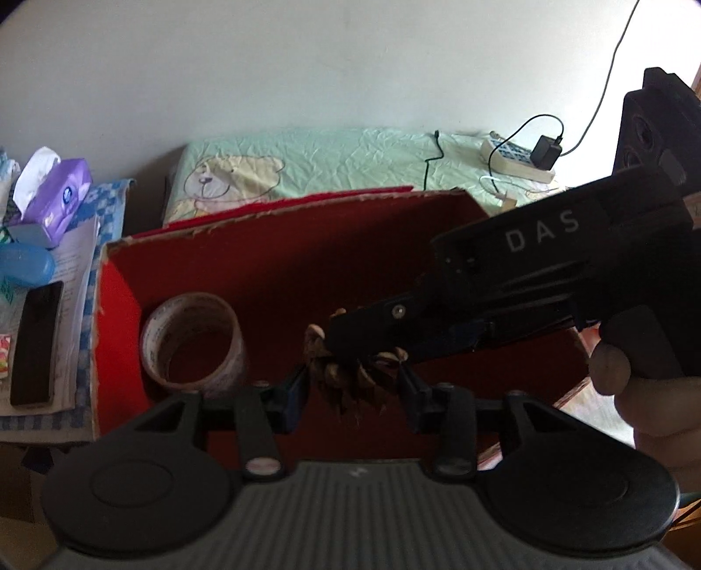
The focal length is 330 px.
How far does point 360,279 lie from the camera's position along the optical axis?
1.036ft

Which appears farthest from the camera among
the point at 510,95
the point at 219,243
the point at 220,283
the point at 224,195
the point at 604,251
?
the point at 510,95

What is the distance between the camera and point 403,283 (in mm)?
353

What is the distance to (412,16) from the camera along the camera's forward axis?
1.327 feet

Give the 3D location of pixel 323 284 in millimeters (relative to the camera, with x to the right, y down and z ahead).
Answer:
(-35, -7, 298)

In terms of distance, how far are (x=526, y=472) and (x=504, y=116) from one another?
0.789m

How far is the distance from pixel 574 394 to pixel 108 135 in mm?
717

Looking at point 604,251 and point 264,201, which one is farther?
point 264,201

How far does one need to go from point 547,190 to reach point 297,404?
0.670m

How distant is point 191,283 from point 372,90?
1.609 feet

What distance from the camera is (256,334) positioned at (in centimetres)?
28.8

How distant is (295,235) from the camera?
0.235 metres

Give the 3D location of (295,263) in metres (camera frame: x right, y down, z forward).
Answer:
(-0.054, -0.023, 0.261)

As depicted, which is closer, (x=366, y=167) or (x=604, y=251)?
(x=604, y=251)

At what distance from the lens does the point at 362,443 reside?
0.805 feet

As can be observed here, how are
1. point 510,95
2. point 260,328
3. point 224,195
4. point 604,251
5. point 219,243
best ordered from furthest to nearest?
point 510,95 → point 224,195 → point 260,328 → point 219,243 → point 604,251

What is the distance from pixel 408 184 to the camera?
0.486m

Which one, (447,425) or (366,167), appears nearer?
(447,425)

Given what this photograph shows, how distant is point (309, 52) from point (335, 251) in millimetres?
402

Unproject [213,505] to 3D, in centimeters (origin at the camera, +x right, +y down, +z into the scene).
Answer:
(-2.7, 3.8, 4.5)

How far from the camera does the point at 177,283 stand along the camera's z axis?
8.72 inches

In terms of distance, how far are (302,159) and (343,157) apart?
0.230 feet

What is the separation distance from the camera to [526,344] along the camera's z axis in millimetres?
231
